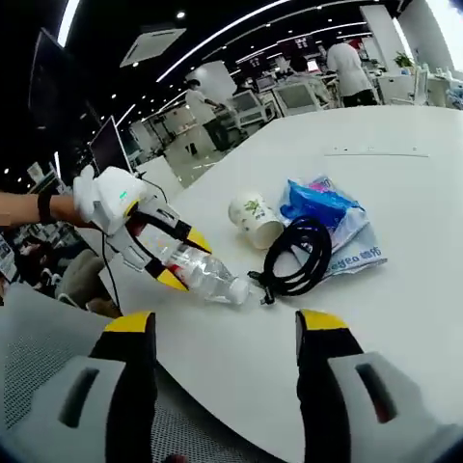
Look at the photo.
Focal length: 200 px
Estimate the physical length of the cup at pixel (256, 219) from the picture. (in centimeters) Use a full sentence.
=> Taking its longest dimension, the cup at pixel (256, 219) measures about 9.3 centimeters.
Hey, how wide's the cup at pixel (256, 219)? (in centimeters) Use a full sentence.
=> The estimated width of the cup at pixel (256, 219) is 5.7 centimeters.
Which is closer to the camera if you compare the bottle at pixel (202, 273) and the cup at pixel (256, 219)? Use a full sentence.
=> Of the bottle at pixel (202, 273) and the cup at pixel (256, 219), nearest the camera position is the bottle.
